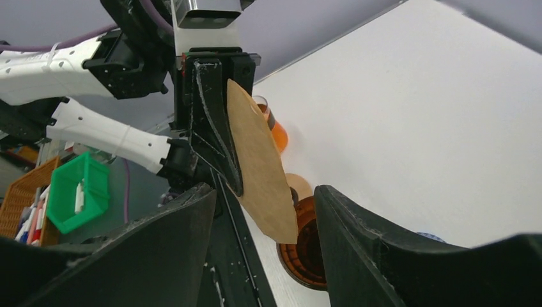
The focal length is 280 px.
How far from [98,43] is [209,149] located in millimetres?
203

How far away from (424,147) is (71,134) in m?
0.645

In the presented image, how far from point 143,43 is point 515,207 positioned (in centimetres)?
58.6

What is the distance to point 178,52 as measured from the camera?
230 mm

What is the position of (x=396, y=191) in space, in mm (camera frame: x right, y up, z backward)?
(238, -73, -511)

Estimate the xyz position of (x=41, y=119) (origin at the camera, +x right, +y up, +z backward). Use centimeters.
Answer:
(-36.2, 5.1, -43.3)

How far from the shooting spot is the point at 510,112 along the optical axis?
51.7 cm

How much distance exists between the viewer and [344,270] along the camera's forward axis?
0.306 ft

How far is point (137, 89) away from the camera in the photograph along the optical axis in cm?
33.0

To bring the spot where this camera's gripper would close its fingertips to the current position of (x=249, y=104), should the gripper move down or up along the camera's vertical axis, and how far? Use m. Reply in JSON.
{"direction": "up", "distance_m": 0.056}

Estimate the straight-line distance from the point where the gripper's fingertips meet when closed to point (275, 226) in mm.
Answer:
89

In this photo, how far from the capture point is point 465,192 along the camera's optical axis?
1.547ft

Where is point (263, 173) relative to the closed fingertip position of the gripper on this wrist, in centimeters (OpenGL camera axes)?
(-0.2, 0.1, -7.4)

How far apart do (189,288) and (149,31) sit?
0.260m

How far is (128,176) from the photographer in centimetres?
74.8

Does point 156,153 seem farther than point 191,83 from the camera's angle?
Yes

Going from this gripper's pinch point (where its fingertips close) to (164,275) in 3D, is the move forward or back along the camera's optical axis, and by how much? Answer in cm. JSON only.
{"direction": "back", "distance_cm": 7.2}

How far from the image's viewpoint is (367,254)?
2.87 inches

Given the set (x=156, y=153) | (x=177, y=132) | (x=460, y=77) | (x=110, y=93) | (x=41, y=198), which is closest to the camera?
(x=177, y=132)

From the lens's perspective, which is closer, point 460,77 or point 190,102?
point 190,102

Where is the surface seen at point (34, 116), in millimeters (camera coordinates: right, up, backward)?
(-367, 56, -427)

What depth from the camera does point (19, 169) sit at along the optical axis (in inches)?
89.05

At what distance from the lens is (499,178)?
46.5cm

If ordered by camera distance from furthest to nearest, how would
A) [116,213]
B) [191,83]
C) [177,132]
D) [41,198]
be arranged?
[41,198] > [116,213] > [177,132] > [191,83]

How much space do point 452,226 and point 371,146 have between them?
0.204 meters

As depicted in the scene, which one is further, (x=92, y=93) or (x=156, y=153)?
(x=156, y=153)

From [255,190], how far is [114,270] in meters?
0.185
